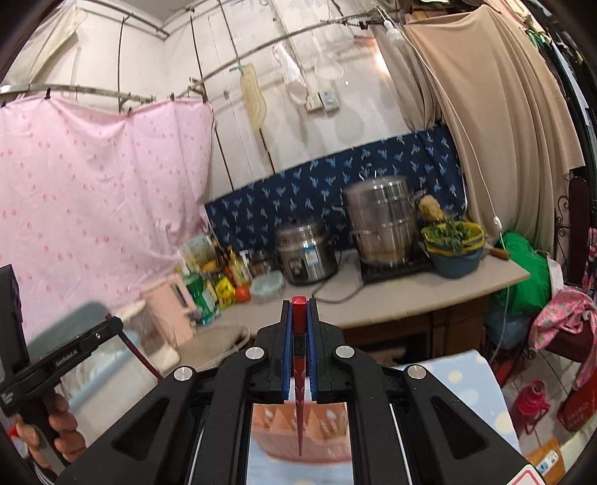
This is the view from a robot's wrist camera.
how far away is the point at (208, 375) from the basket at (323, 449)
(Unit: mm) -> ~344 mm.
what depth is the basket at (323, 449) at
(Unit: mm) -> ~266 mm.
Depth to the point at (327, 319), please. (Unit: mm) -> ~723 mm.
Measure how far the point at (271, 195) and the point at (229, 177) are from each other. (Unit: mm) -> ~347 mm.
